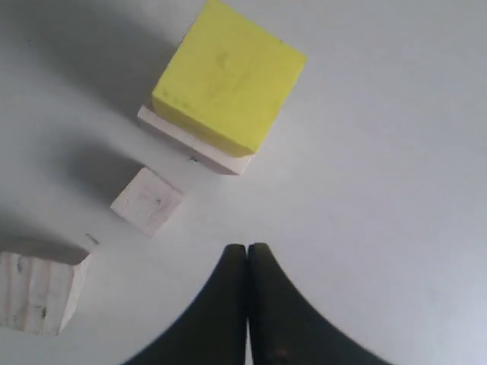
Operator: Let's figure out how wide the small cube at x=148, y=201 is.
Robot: 3.8 centimetres
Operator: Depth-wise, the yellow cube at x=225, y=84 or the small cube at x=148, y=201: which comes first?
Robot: the yellow cube
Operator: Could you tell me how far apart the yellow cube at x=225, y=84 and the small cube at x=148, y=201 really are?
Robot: 12.6 centimetres
